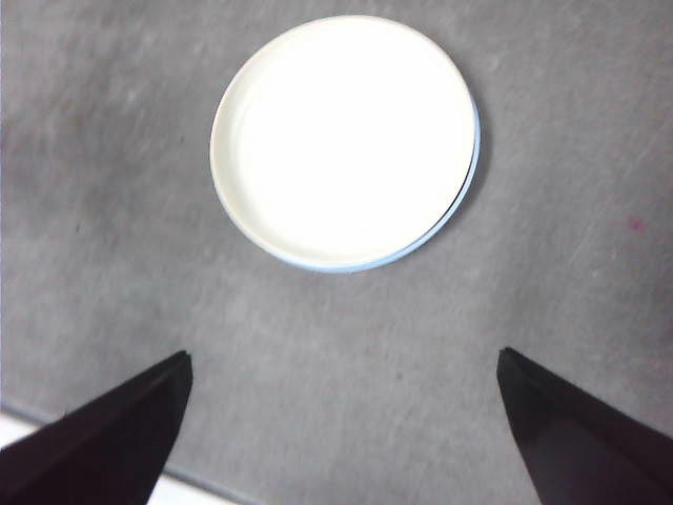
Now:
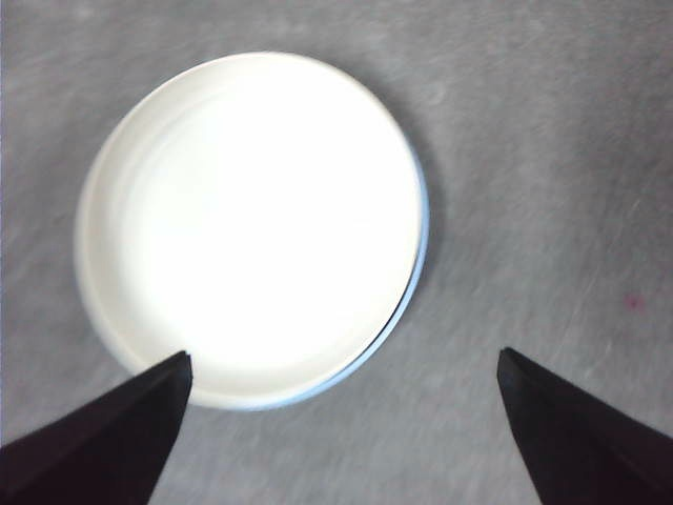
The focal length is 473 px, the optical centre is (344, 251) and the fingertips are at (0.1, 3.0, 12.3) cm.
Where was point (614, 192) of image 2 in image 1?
[627, 143]
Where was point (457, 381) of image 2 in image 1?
[491, 274]
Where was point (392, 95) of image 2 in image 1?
[458, 61]
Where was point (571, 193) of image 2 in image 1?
[592, 142]
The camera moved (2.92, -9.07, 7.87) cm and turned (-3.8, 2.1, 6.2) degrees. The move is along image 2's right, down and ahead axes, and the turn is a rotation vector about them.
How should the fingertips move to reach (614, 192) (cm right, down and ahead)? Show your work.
Match in image 1: (627, 143)
Lens distortion: small
Corrected for the turn = (627, 143) rotated by (3.8, -2.1, -6.2) degrees = (594, 83)
Disparity in y = 83 - 192 = -109 px
Pixels from centre = 83 - 251 = -168 px
Depth = (focal length * move down - pixels from centre * move ahead) / disparity = (473 * (-9.07) - (-168) * 7.87) / (-109) = (-4290.11 - (-1322.16)) / (-109) = -2967.95 / (-109) = 27.2 cm
Right of the camera = (x - centre x) * depth / focal length = (614 - 344) * 27.2 / 473 = 15.5 cm
Down from the camera = (y - centre y) * depth / focal length = (192 - 251) * 27.2 / 473 = -3.4 cm
Offset = (right, down, depth) - fingertips = (15.5, -3.4, 27.2) - (0.1, 3.0, 12.3) = (15.4, -6.4, 14.9) cm
Would the fingertips close on that exact spot? no
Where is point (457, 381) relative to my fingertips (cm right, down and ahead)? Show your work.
Match in image 1: (491, 274)
Lens distortion: small
Corrected for the turn = (491, 274) rotated by (3.8, -2.1, -6.2) degrees = (472, 228)
Disparity in y = 228 - 381 = -153 px
Pixels from centre = 228 - 251 = -23 px
Depth = (focal length * move down - pixels from centre * move ahead) / disparity = (473 * (-9.07) - (-23) * 7.87) / (-153) = (-4290.11 - (-181.01)) / (-153) = -4109.1 / (-153) = 26.9 cm
Right of the camera = (x - centre x) * depth / focal length = (457 - 344) * 26.9 / 473 = 6.4 cm
Down from the camera = (y - centre y) * depth / focal length = (381 - 251) * 26.9 / 473 = 7.4 cm
Offset = (right, down, depth) - fingertips = (6.4, 7.4, 26.9) - (0.1, 3.0, 12.3) = (6.3, 4.4, 14.6) cm
Would the fingertips close on that exact spot? no
